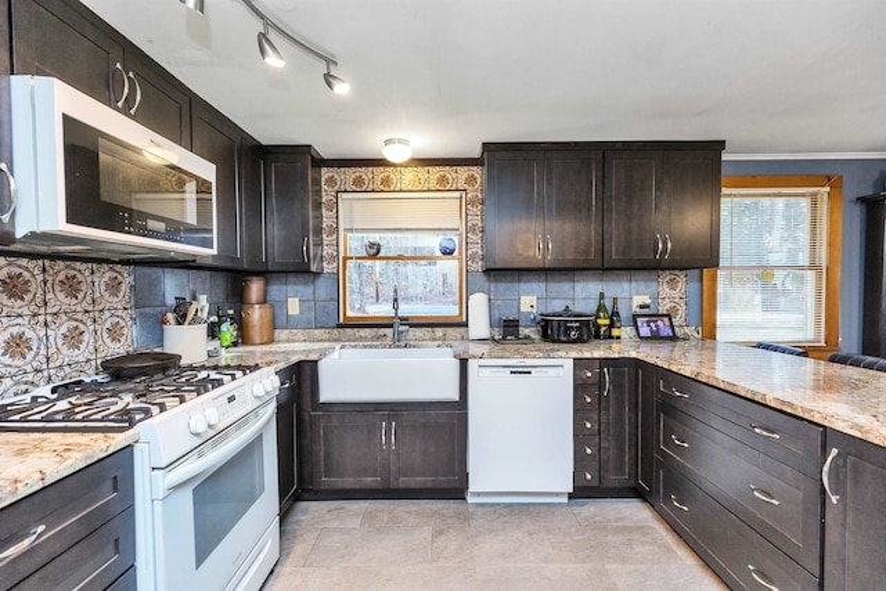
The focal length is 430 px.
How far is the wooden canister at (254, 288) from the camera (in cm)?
294.1
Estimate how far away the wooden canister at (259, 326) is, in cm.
289.6
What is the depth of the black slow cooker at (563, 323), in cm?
270.7
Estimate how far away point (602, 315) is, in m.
2.98
